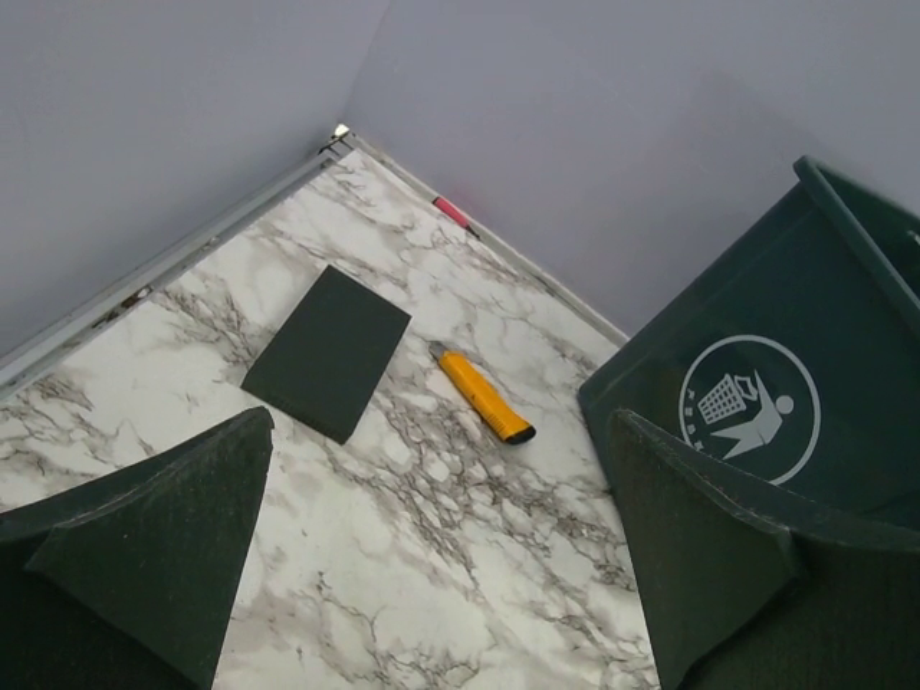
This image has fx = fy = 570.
The separation between the fingertips and the bin @ (781, 362) measures forty-one centimetres.
